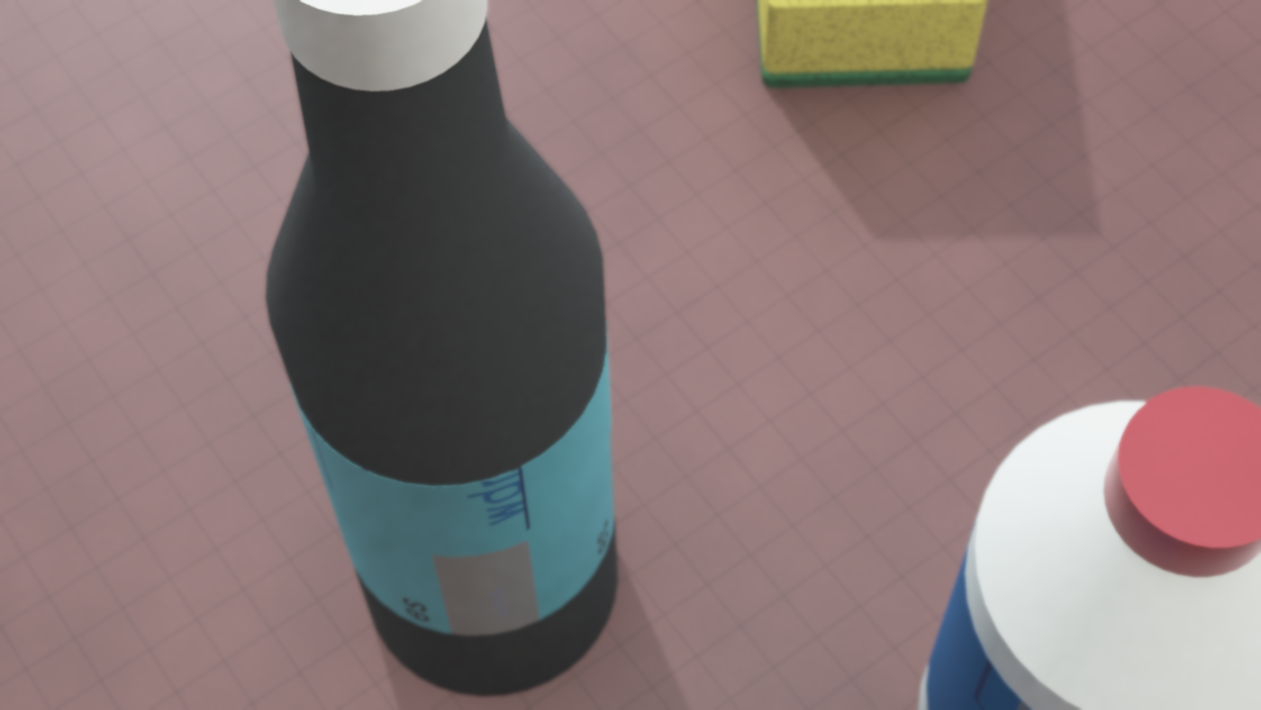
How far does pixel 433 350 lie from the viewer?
1.079 feet

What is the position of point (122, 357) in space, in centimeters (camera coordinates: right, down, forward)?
(-12.8, 0.1, 50.6)

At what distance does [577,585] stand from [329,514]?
0.084 m

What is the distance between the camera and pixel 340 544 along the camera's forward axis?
480 mm

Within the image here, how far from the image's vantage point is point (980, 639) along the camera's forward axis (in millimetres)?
382

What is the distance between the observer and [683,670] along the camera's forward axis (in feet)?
1.523

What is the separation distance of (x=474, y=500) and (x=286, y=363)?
0.144 feet

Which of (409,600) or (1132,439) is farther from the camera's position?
(409,600)

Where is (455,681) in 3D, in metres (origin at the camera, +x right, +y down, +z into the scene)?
(-0.040, 0.074, 0.455)

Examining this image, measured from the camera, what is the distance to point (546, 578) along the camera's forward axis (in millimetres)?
412

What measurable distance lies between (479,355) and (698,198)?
0.203 meters

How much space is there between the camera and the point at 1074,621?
1.173ft

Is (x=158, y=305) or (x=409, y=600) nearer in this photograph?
(x=409, y=600)

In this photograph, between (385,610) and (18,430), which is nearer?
(385,610)

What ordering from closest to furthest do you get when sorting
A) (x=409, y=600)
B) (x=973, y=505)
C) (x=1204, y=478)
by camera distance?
1. (x=1204, y=478)
2. (x=409, y=600)
3. (x=973, y=505)

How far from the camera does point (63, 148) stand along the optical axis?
53.6 cm

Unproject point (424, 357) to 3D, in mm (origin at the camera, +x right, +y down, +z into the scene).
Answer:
(-34, 0, 330)

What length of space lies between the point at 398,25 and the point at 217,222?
267mm

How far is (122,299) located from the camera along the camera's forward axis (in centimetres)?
51.4

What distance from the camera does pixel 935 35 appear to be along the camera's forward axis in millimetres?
523

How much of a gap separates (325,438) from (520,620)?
8.0 cm

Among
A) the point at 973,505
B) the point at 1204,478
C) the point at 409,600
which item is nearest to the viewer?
the point at 1204,478

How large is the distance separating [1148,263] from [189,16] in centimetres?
26.8
